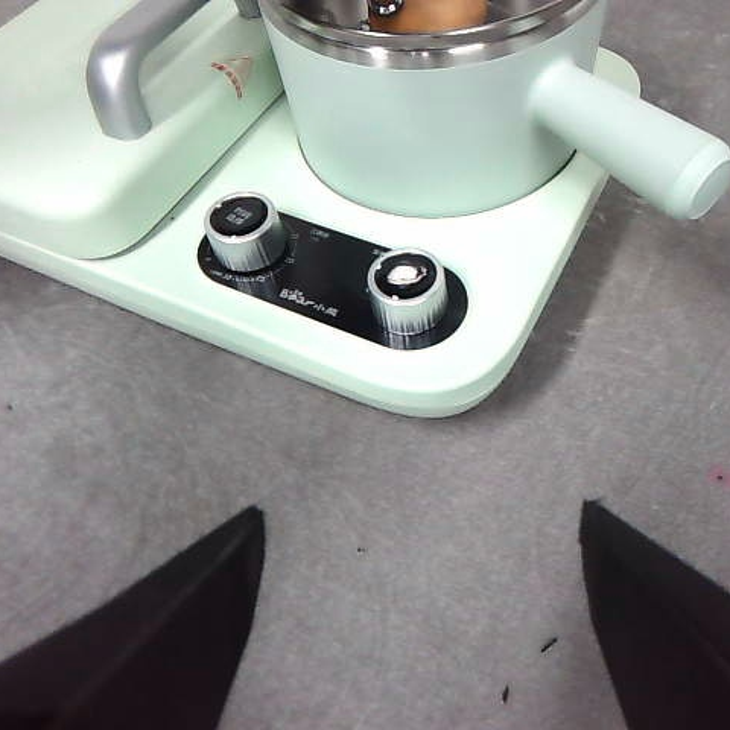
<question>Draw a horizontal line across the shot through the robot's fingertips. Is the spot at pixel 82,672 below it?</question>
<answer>yes</answer>
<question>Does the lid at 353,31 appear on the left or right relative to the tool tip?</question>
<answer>left</answer>
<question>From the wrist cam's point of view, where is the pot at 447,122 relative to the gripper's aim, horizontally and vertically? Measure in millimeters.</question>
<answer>right 12, up 62</answer>
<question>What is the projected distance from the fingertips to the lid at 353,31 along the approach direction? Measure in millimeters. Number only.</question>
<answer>188</answer>
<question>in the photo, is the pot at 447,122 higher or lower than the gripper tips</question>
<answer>higher</answer>
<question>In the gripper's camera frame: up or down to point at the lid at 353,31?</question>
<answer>up</answer>
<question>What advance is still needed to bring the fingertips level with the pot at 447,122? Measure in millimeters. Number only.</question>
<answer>200</answer>
